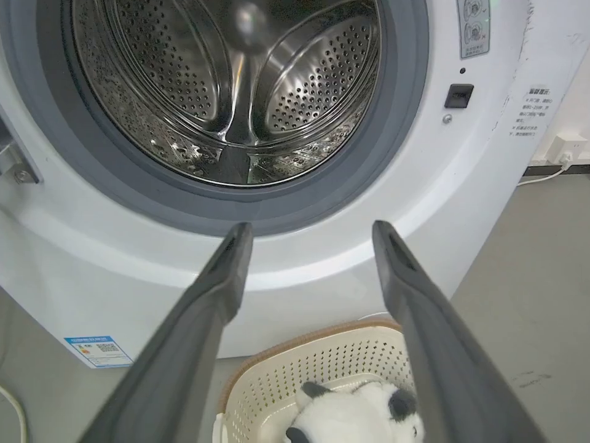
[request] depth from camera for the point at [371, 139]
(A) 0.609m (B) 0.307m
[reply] B
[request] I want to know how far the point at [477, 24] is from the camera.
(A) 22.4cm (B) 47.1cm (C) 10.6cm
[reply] A
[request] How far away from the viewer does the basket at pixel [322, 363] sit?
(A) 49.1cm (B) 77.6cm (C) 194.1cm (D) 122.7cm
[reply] A
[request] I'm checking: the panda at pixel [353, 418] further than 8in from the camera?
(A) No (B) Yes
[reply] B
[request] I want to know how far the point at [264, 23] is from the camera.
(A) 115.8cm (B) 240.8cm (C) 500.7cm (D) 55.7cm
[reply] D
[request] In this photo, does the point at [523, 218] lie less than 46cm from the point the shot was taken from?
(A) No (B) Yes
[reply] A
